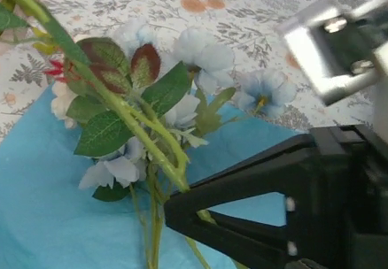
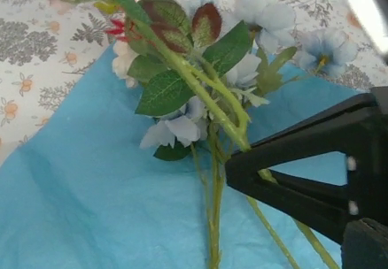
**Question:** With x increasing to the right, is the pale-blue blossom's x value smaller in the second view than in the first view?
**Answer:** no

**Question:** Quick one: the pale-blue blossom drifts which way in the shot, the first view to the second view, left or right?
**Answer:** right

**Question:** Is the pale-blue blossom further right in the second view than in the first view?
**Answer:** yes

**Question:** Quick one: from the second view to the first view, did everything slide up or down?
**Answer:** down

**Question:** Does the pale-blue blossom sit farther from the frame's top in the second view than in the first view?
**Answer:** no

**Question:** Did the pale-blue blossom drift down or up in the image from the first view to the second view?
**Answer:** up

